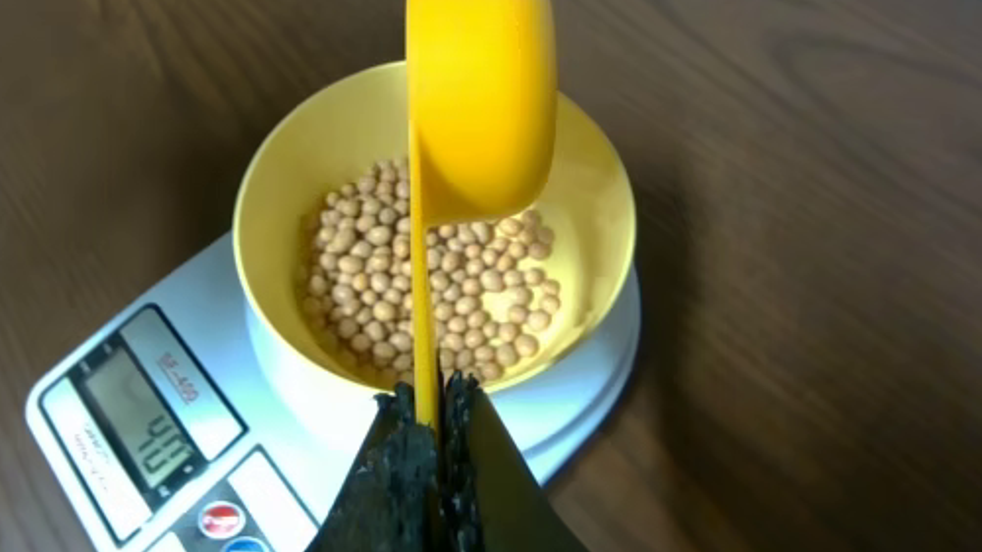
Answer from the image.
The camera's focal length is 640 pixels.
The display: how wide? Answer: Maybe 1.9 centimeters.
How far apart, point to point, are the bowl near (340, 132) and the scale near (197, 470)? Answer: They're about 12.7 centimeters apart.
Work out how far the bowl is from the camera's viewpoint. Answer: The bowl sits about 22.9 centimeters away.
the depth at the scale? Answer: It's about 21.7 centimeters away.
